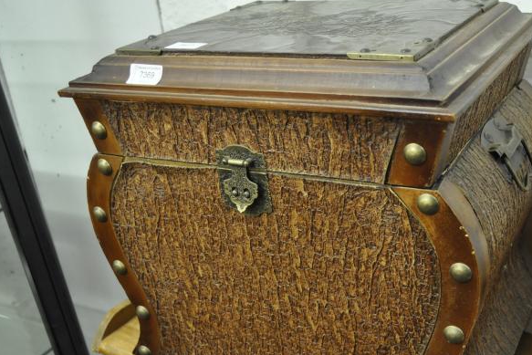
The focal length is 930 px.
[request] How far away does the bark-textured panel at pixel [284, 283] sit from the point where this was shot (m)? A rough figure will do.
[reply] About 1.06 m
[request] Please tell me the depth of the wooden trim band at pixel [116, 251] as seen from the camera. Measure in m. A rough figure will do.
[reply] About 1.14 m
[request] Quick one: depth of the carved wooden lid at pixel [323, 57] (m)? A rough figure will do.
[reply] About 0.96 m
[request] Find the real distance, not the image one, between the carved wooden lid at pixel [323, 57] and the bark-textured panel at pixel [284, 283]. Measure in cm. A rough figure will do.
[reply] About 26 cm
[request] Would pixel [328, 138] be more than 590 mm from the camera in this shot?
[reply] Yes
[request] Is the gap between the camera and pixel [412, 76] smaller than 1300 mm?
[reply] Yes
